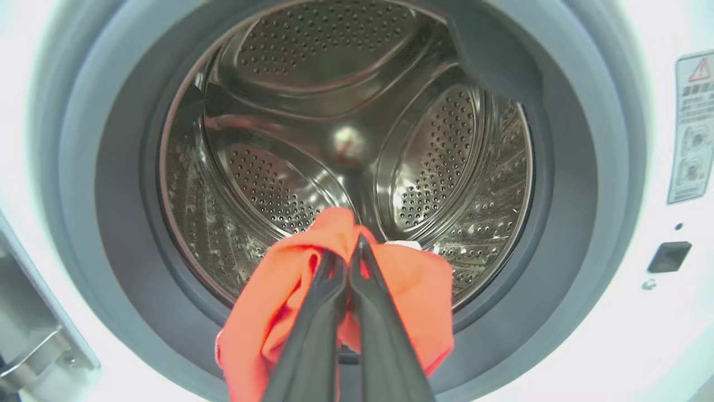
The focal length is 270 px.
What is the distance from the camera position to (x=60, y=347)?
0.193 meters

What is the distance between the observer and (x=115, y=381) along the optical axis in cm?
21.6

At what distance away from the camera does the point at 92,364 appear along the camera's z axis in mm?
206

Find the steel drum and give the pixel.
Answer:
[345,139]
